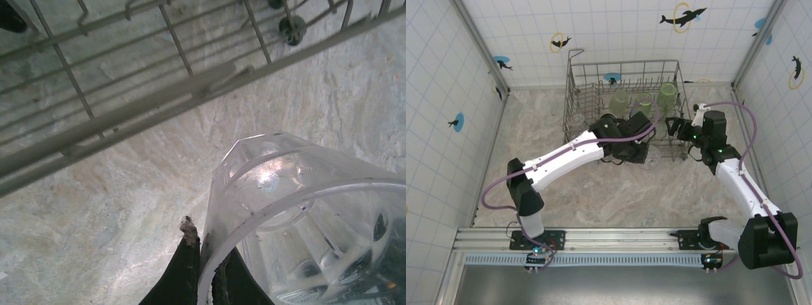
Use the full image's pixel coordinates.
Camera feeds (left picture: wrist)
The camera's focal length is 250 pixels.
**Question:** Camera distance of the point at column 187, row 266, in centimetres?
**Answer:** Around 6.6 cm.

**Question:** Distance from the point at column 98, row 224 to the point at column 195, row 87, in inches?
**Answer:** About 7.5 in apart.

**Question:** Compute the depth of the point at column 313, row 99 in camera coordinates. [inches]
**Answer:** Roughly 12.8 in from the viewpoint.

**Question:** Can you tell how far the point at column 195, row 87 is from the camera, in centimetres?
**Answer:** 29.2 cm, roughly.

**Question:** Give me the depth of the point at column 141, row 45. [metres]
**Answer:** About 0.279 m.

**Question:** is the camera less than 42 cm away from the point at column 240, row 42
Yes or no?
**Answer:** Yes.

